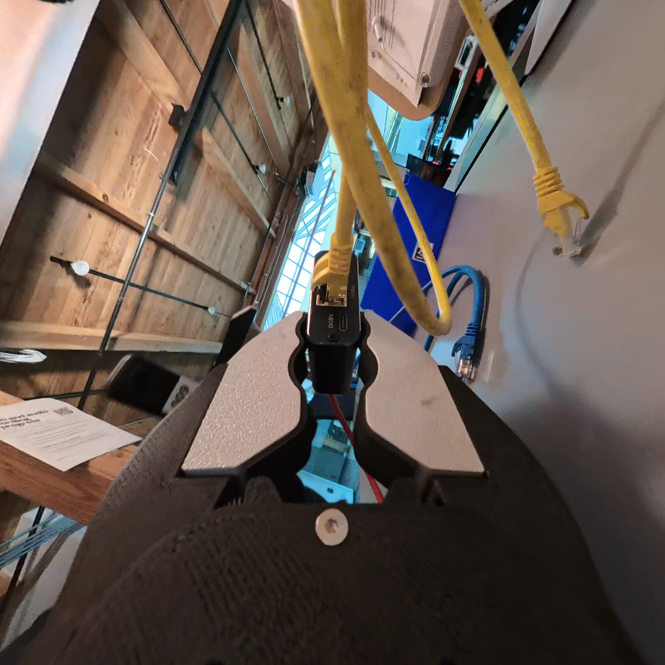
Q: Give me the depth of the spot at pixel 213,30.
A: 312.5 centimeters
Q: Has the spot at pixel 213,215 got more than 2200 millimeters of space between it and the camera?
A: yes
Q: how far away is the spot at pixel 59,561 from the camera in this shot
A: 283.1 centimeters
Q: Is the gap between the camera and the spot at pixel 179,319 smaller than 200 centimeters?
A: no
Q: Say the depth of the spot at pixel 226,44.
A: 280.5 centimeters
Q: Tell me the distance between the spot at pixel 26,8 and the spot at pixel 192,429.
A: 241.5 centimeters
